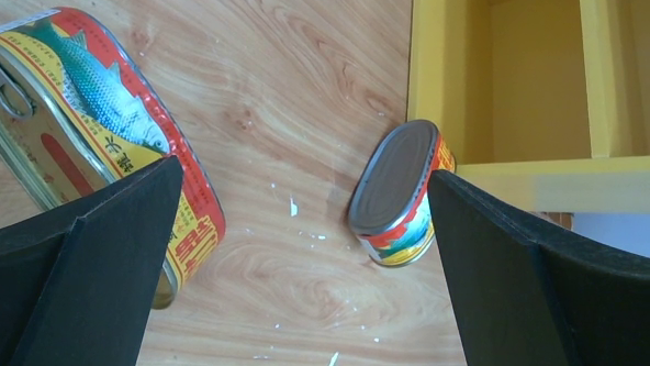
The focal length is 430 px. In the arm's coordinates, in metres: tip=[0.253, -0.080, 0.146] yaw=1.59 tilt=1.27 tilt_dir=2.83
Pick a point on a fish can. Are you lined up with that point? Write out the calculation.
Fish can: pixel (80, 130)
Spot straight below the gripper: (186, 186)
Error right in the image ≈ -0.051 m
Error up in the image ≈ 0.017 m
Image right, in the arm's axes = (cos(yaw), sin(yaw)) = (cos(1.59), sin(1.59)) = (-0.019, 1.000)
Image up, in the arm's axes = (-sin(yaw), cos(yaw)) = (-1.000, -0.019)
Move = error right * image right + error up * image up = -0.051 * (-0.019, 1.000) + 0.017 * (-1.000, -0.019) = (-0.016, -0.051) m
New position = tip + move = (0.253, -0.080) + (-0.016, -0.051) = (0.237, -0.131) m
Length of the move = sqrt((-0.016)^2 + (-0.051)^2) = 0.053 m
Lined up (within 0.02 m)? 0.053 >= 0.02, so no
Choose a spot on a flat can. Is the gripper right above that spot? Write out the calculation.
Flat can: pixel (400, 193)
Spot straight below the gripper: (186, 186)
Error right in the image ≈ 0.213 m
Error up in the image ≈ 0.014 m
Image right, in the arm's axes = (cos(yaw), sin(yaw)) = (cos(1.59), sin(1.59)) = (-0.019, 1.000)
Image up, in the arm's axes = (-sin(yaw), cos(yaw)) = (-1.000, -0.019)
Move = error right * image right + error up * image up = 0.213 * (-0.019, 1.000) + 0.014 * (-1.000, -0.019) = (-0.018, 0.213) m
New position = tip + move = (0.253, -0.080) + (-0.018, 0.213) = (0.235, 0.133) m
Length of the move = sqrt((-0.018)^2 + 0.213^2) = 0.214 m
Lined up (within 0.02 m)? 0.214 >= 0.02, so no
